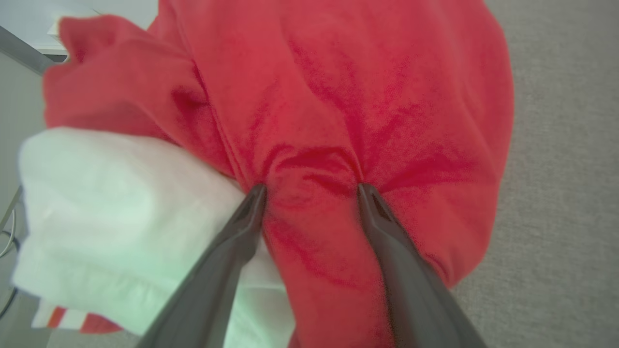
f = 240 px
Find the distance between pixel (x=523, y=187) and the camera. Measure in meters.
0.105 meters
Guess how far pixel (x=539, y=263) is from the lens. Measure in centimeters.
9.6 centimeters
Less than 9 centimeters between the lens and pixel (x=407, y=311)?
yes
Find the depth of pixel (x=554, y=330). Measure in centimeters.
8.9 centimeters
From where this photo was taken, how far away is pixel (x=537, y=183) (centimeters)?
10.4 centimeters
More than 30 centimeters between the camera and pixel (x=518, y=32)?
no
